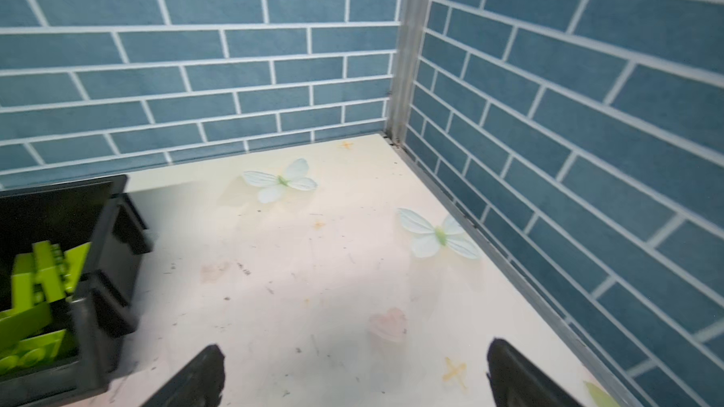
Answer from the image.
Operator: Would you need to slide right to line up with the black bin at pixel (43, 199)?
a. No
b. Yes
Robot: a. No
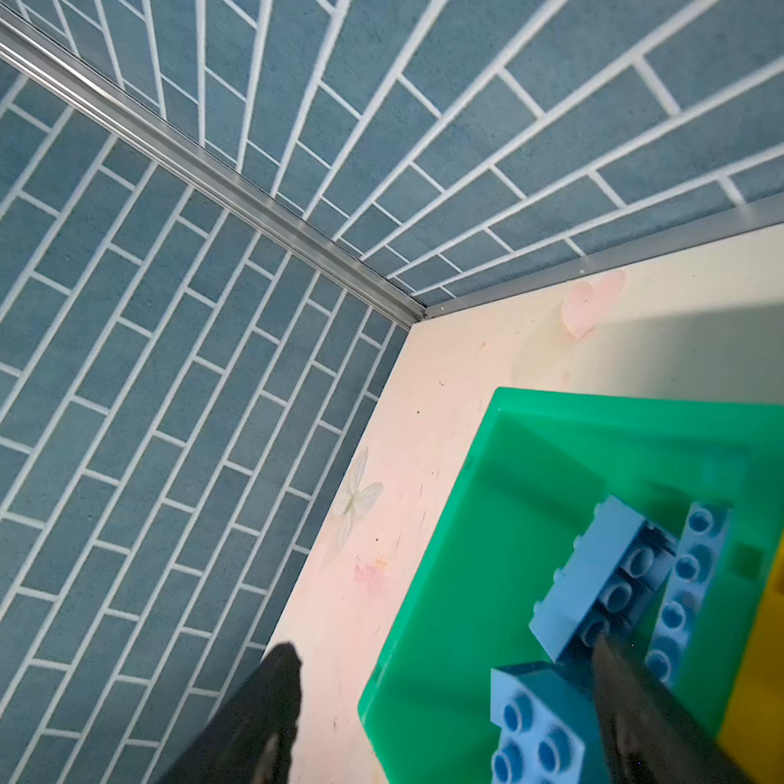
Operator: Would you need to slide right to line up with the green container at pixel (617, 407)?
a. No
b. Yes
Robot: b. Yes
